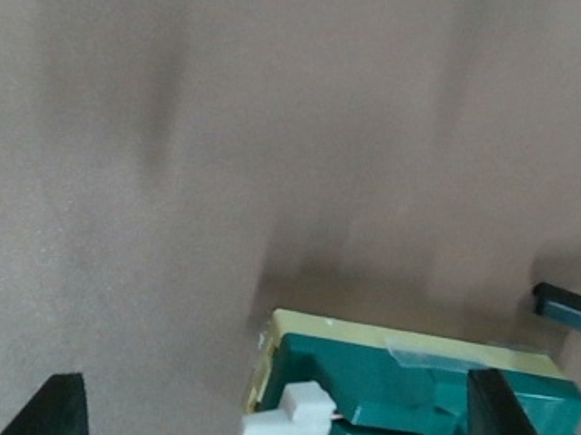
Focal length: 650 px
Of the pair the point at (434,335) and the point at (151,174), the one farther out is the point at (434,335).
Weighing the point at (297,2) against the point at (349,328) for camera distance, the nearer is the point at (297,2).
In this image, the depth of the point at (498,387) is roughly 0.139 m.
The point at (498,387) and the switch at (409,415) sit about 0.075 m from each other.
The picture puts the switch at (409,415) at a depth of 0.209 m.
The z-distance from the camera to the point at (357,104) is 0.213 m.
